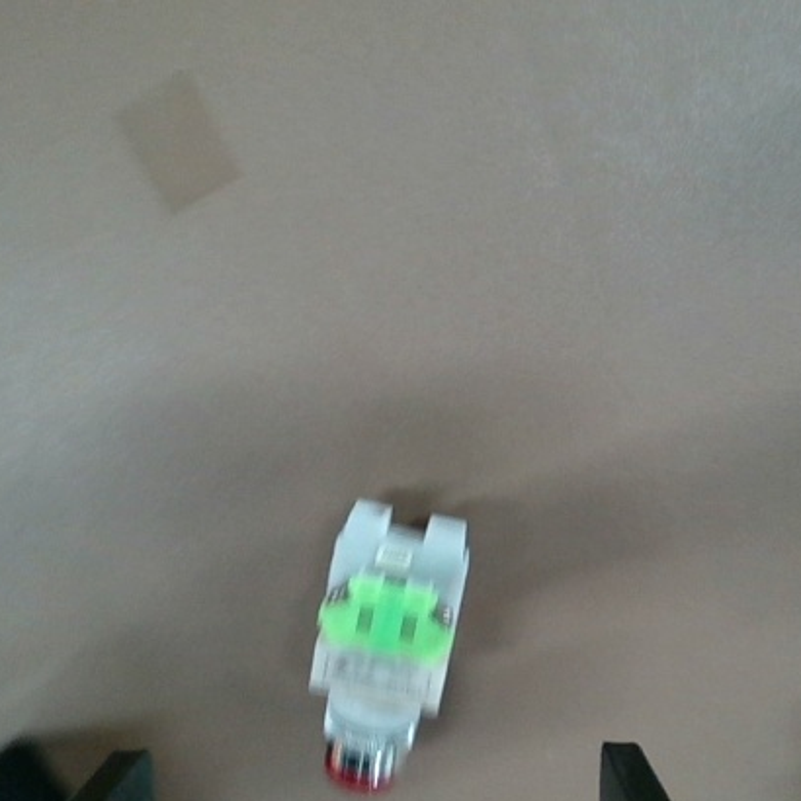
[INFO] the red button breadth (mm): 38
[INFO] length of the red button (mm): 78
